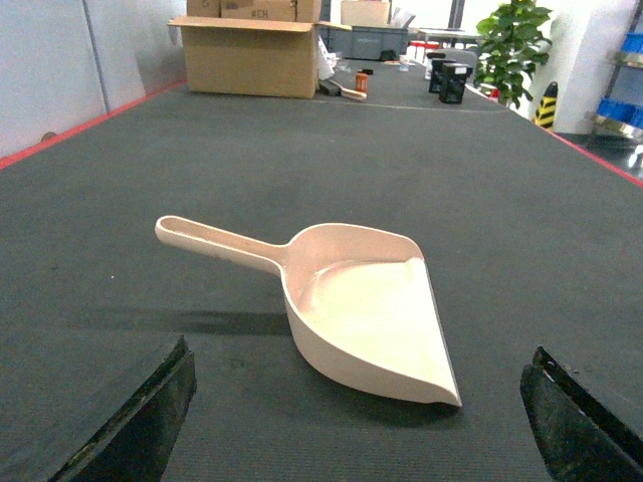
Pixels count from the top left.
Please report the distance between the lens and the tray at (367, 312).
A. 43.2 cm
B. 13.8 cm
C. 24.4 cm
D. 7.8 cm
A.
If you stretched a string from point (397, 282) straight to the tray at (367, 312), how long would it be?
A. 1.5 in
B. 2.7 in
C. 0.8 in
B.
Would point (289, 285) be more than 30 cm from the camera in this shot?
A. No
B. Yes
B.
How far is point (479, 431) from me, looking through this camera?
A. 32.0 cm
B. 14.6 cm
A.
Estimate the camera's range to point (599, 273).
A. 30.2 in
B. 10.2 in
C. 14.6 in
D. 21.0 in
D.
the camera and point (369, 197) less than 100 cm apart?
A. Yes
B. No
A.
